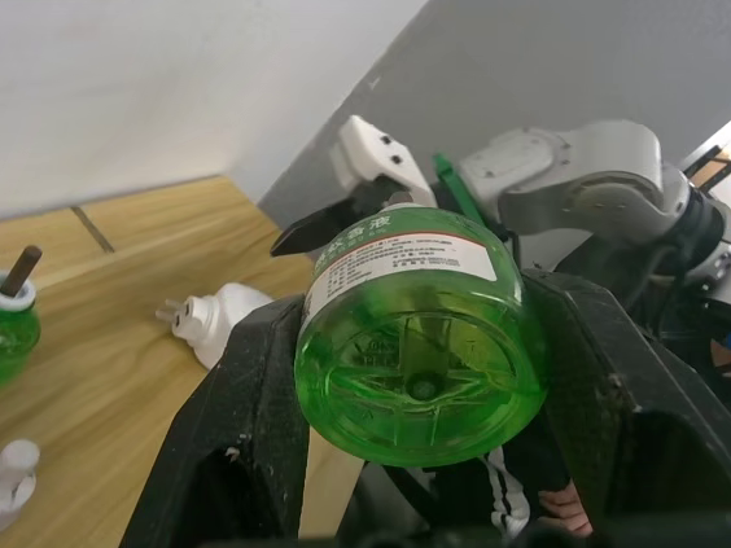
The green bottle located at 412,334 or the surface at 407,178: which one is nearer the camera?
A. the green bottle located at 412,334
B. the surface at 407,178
A
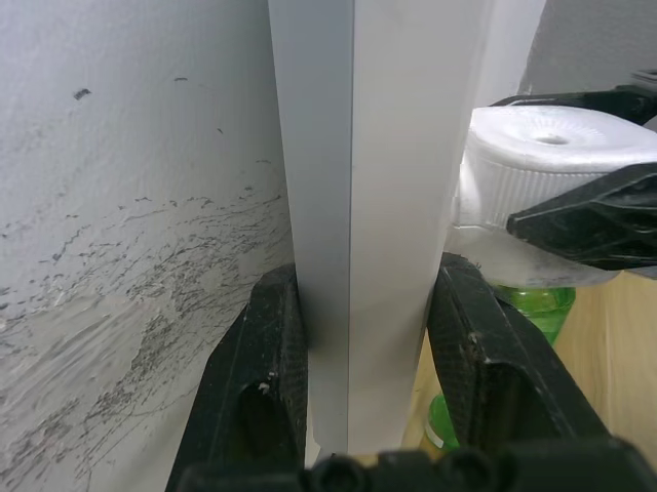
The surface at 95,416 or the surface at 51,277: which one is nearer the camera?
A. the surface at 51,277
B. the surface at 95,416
A
